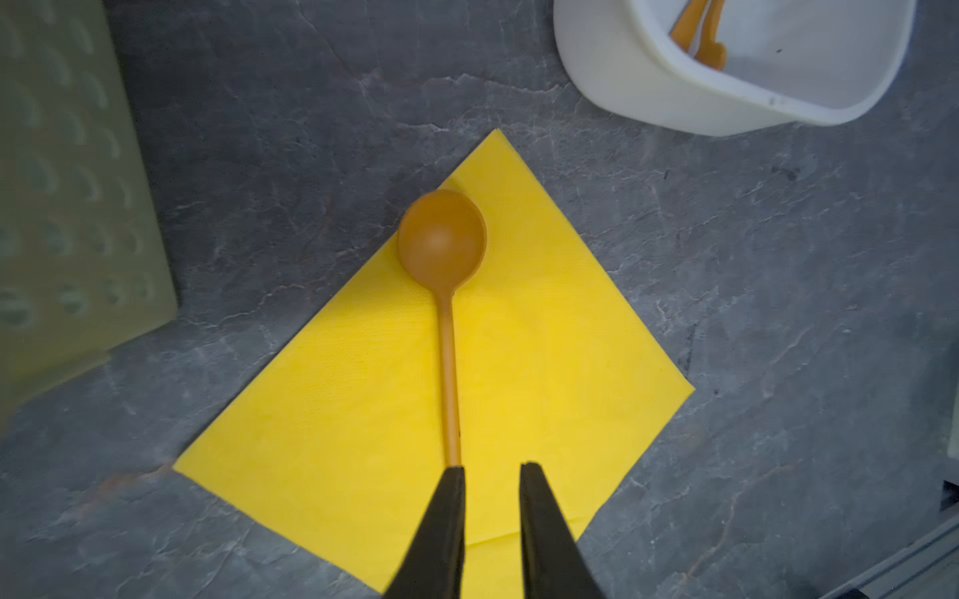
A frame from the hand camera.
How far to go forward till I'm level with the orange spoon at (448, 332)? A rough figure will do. 8cm
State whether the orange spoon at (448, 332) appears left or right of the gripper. left
